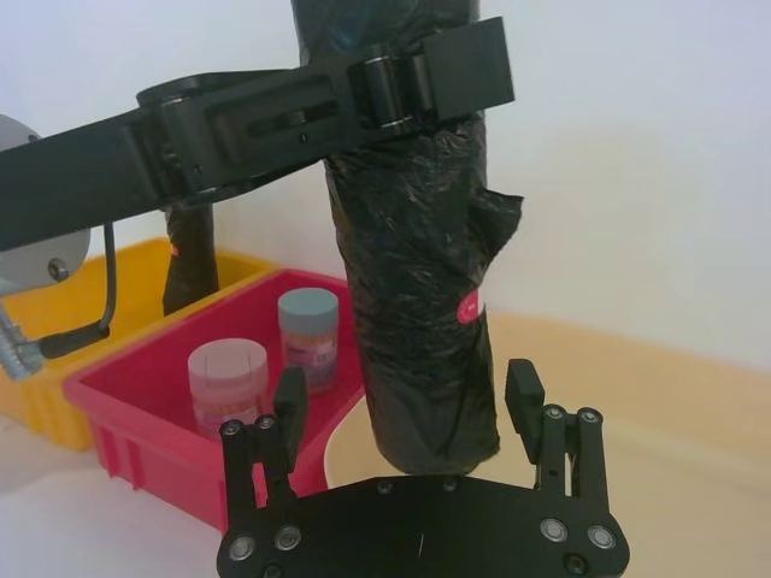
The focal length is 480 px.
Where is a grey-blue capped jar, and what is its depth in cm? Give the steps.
Pixel: (307, 338)
Endpoints: (309, 288), (309, 389)
Span in pixels = 389 - 288 = 101 px
True span ≈ 8.5 cm
Distance from the camera = focal length * true span / span in pixels = 480 * 8.5 / 101 = 40.4 cm
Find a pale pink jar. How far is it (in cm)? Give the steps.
Pixel: (230, 375)
Endpoints: (191, 391), (267, 384)
Span in pixels = sqrt((267 - 191)^2 + (391 - 384)^2) = 76 px
True span ≈ 4.7 cm
Distance from the camera = focal length * true span / span in pixels = 480 * 4.7 / 76 = 29.7 cm
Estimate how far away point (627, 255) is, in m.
0.36
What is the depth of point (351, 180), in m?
0.14
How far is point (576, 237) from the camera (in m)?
0.37
